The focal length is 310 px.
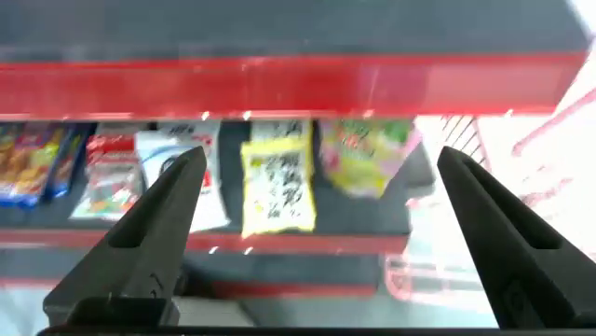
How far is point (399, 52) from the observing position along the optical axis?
8.12 inches

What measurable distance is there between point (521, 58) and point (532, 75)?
16 mm

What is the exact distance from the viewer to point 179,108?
0.784 ft

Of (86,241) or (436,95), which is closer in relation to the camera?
(436,95)

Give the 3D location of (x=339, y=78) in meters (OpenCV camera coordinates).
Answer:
(0.031, -0.064, 0.221)

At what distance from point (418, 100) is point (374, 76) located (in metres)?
0.04

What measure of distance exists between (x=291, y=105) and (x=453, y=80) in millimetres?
120

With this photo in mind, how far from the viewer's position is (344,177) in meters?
0.48

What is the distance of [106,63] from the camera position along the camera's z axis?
211 mm

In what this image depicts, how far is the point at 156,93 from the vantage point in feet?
0.75

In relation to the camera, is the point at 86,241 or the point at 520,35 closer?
the point at 520,35

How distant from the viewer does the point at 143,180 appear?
515 mm

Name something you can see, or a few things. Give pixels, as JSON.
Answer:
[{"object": "yellow packet", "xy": [277, 187]}]

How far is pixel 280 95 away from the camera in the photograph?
231mm

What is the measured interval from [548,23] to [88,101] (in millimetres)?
337

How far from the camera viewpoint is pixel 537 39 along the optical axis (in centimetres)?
20.6

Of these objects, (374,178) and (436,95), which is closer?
(436,95)

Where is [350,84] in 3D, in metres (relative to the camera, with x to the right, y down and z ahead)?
(0.040, -0.061, 0.224)
